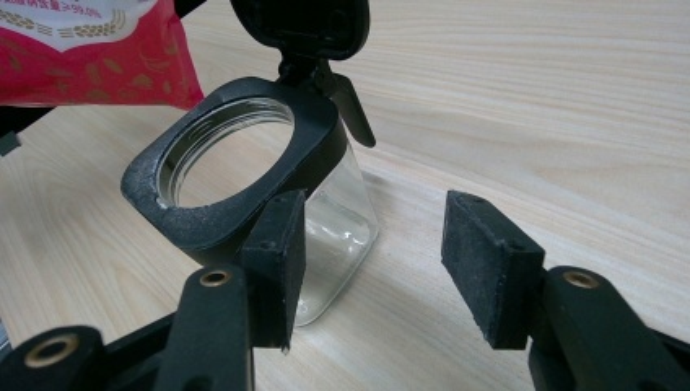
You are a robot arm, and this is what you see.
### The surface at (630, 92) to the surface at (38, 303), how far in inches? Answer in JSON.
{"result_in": 15.1}

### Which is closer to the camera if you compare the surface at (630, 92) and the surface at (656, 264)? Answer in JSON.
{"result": "surface at (656, 264)"}

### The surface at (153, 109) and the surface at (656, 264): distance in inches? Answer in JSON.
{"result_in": 15.4}

